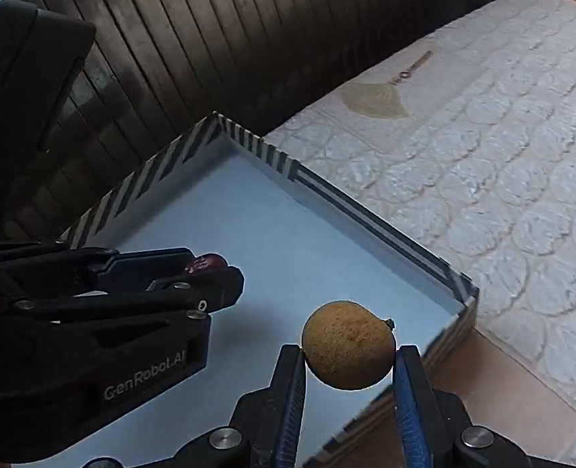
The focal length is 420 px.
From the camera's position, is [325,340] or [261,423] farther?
[325,340]

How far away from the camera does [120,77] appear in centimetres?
33.4

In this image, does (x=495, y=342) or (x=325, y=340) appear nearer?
(x=325, y=340)

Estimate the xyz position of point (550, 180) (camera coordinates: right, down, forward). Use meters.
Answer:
(0.159, -0.035, 0.215)

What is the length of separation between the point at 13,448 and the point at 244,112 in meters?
0.407

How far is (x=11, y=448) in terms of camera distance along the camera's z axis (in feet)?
0.242

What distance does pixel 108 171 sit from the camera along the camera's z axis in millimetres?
371

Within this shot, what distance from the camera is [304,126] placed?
1.024 ft

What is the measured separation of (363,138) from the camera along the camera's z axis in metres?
0.286

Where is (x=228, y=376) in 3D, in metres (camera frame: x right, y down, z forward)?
(-0.032, 0.072, 0.202)

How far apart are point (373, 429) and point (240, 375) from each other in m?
0.074

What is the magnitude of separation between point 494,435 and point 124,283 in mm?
160

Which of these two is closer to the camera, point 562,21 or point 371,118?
point 371,118

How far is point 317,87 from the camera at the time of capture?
481 mm

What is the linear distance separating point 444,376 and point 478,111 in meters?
0.194

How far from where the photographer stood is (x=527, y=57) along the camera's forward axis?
0.977 feet

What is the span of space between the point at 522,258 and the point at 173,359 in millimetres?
175

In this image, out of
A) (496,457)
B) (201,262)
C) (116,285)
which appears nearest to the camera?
(496,457)

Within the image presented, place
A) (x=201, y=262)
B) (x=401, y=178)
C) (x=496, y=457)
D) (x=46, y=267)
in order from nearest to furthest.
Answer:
(x=496, y=457)
(x=46, y=267)
(x=201, y=262)
(x=401, y=178)

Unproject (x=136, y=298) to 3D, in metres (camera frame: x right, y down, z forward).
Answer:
(-0.050, 0.020, 0.128)

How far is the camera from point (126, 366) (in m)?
0.098

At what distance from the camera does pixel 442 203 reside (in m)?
0.228

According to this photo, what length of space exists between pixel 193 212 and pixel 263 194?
5.2 centimetres
